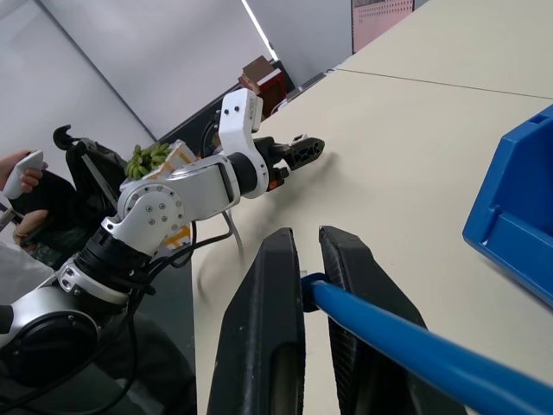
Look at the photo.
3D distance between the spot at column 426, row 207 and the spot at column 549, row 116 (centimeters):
12
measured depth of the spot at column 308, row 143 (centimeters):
42
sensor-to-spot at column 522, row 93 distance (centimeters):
32
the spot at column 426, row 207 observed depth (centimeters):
28
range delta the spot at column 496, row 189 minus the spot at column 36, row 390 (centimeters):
-10
